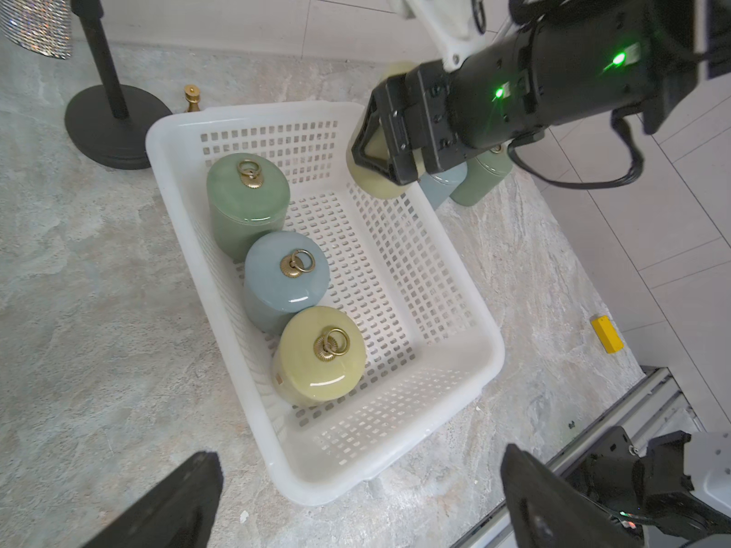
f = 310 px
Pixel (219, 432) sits 29.8 centimeters from the camera.
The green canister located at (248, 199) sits 30.3 centimeters from the camera.
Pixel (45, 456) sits 24.7 centimeters from the camera.
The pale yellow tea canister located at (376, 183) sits 30.0 centimeters from the camera.
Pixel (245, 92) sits 46.6 centimeters from the camera.
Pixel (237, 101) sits 45.6 centimeters from the camera.
